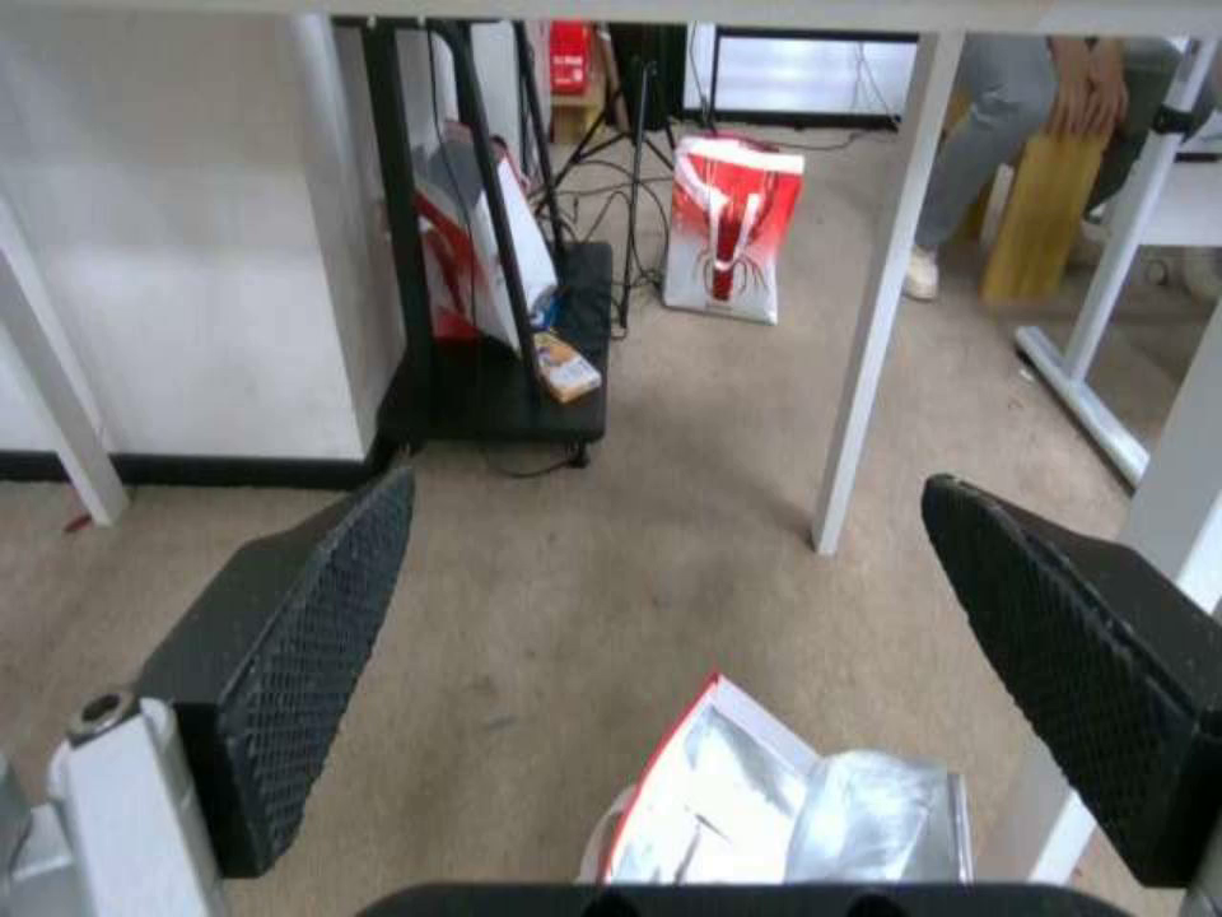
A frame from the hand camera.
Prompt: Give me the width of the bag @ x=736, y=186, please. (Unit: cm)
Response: 26.7 centimetres

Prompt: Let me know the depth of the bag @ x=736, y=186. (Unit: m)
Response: 1.422 metres

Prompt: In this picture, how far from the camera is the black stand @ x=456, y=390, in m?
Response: 1.173 metres

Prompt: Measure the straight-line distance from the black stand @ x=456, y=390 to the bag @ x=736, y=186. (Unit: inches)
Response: 28.9 inches

